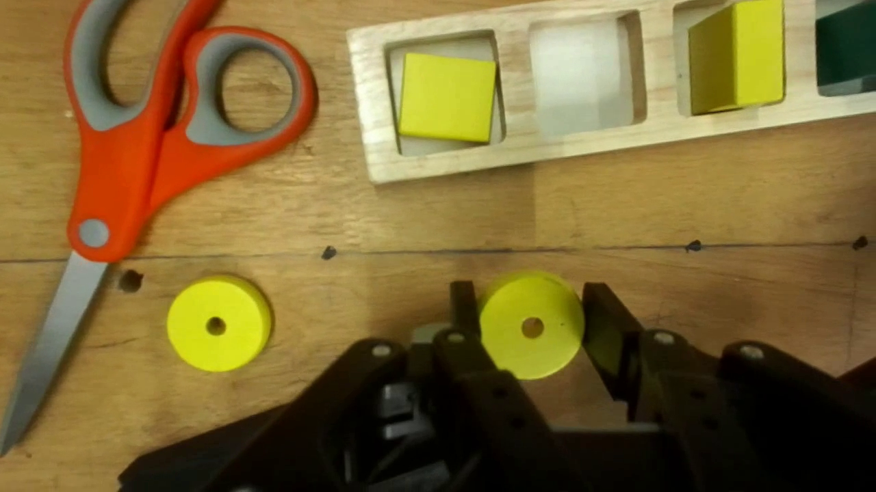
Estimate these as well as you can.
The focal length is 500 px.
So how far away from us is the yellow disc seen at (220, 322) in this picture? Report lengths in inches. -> 7.6 inches
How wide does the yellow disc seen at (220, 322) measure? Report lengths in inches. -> 1.5 inches
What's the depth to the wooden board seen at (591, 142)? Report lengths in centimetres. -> 17.9 centimetres
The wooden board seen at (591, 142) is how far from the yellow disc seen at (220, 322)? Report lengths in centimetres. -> 15.4 centimetres
